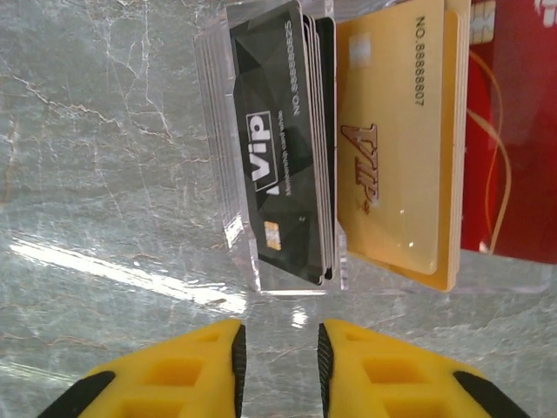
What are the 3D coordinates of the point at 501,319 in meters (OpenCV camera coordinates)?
(0.125, 0.064, 0.191)

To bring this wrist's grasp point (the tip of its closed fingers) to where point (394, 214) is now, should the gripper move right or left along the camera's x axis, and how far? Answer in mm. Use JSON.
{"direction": "right", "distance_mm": 38}

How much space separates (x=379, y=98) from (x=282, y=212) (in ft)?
0.168

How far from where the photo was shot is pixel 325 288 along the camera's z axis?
176 mm

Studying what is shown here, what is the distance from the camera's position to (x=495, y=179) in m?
0.110

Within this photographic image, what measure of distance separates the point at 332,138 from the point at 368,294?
10.6 centimetres

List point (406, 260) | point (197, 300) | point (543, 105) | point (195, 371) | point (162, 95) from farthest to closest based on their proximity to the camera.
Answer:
point (197, 300) > point (162, 95) > point (406, 260) > point (543, 105) > point (195, 371)

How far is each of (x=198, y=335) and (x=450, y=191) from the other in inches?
3.24

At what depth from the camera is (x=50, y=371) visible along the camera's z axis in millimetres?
192

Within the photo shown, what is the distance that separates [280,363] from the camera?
195mm

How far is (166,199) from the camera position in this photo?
0.548 ft

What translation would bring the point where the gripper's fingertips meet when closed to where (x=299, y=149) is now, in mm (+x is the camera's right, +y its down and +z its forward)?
(5, -54, 18)

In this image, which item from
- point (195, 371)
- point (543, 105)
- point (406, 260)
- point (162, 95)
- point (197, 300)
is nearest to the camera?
point (195, 371)

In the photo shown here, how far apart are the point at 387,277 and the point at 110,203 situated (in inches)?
5.79

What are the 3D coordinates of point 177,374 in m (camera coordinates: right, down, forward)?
(-0.022, 0.036, 0.071)

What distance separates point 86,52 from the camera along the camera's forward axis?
0.486 feet

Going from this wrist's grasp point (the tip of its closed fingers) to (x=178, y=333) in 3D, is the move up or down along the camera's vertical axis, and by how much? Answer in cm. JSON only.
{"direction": "down", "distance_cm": 3.5}

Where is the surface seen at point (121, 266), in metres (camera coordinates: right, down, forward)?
(-0.083, 0.032, 0.176)

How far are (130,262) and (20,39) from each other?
0.111 metres

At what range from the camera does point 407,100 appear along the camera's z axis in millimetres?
101

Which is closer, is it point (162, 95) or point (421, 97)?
point (421, 97)

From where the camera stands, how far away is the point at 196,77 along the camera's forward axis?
5.99 inches

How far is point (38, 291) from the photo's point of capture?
0.178 m

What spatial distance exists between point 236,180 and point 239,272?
49mm

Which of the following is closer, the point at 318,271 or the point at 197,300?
the point at 318,271

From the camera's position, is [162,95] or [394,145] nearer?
[394,145]

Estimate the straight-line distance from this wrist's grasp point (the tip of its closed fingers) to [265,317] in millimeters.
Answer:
97
